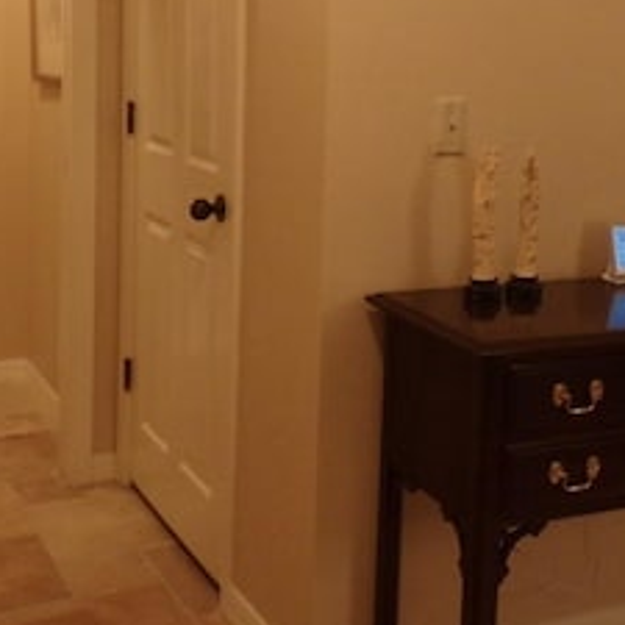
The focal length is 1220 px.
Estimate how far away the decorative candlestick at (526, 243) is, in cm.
236.7
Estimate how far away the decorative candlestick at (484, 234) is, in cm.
228.9
